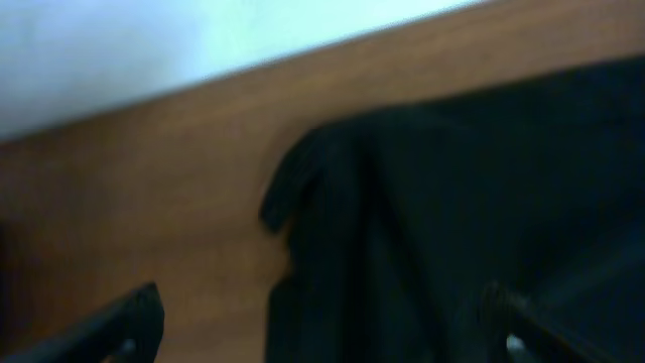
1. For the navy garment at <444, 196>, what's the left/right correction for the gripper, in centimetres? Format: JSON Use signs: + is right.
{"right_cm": 6.7}
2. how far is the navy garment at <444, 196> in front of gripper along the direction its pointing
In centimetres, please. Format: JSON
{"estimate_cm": 8.6}
